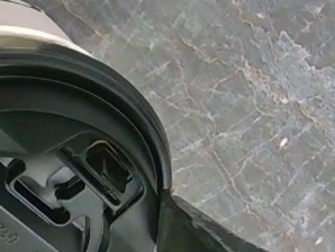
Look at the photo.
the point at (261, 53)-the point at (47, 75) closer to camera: The point at (47, 75)
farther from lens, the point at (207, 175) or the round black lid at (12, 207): The point at (207, 175)
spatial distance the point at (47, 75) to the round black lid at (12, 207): 3.6 cm
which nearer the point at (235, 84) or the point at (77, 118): The point at (77, 118)
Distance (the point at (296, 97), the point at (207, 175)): 5.9 cm
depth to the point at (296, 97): 31.4 cm
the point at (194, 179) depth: 31.9 cm
